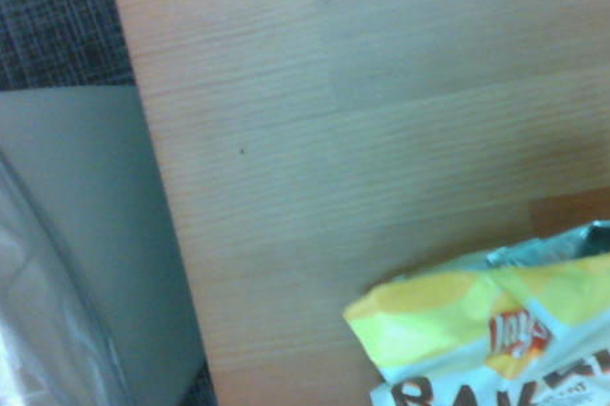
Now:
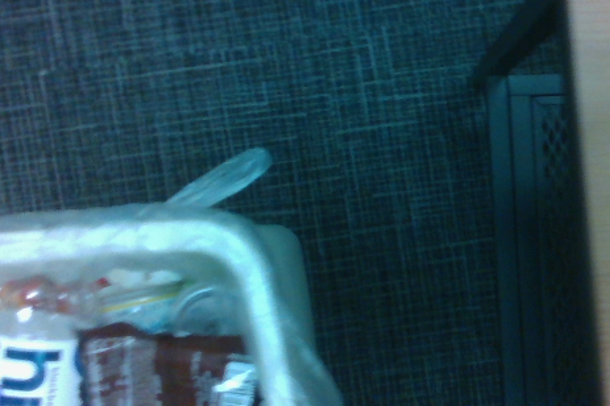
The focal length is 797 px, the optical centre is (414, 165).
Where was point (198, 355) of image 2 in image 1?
out of view
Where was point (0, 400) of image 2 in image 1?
out of view
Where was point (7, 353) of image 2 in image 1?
out of view
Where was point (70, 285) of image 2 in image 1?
out of view
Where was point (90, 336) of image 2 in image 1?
out of view
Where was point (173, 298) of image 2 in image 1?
out of view
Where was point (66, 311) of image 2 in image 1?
out of view
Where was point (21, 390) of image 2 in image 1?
out of view
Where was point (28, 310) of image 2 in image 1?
out of view
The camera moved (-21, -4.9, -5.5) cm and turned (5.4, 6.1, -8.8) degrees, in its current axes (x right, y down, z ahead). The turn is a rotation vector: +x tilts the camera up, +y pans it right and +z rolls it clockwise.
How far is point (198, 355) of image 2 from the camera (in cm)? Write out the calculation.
Match in image 1: out of view, so can't triangulate
Depth ≈ 44.3 cm
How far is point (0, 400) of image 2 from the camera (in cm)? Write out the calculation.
Match in image 1: out of view, so can't triangulate
Depth ≈ 41.6 cm
